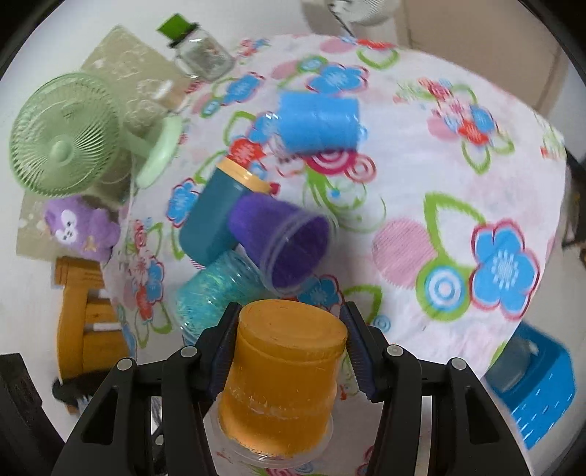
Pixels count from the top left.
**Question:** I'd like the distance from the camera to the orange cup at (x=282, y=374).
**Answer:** 3.2 inches

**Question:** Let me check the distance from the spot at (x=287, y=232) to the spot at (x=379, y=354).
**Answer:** 3.8 inches

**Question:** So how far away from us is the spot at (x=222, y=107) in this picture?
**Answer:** 12.6 inches

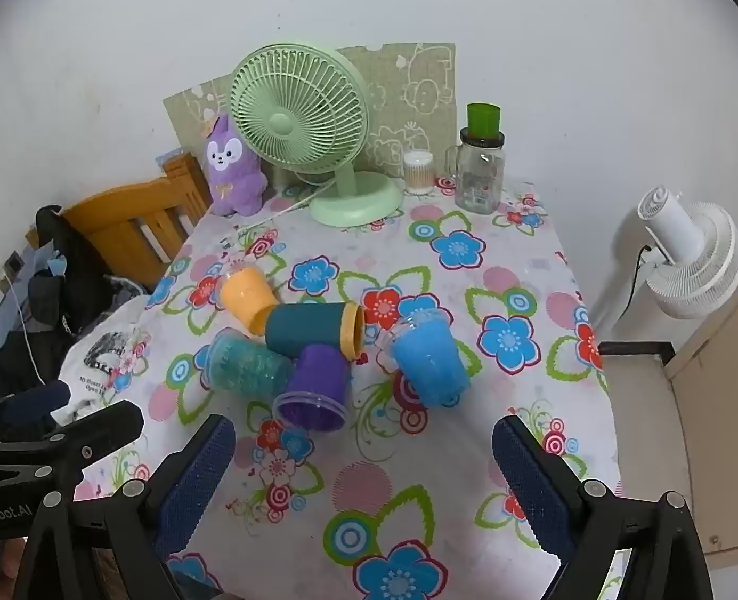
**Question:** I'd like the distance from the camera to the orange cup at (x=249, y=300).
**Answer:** 15.4 inches

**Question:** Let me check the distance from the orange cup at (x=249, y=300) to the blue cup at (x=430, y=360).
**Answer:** 9.1 inches

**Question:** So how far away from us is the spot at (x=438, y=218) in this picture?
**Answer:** 21.3 inches

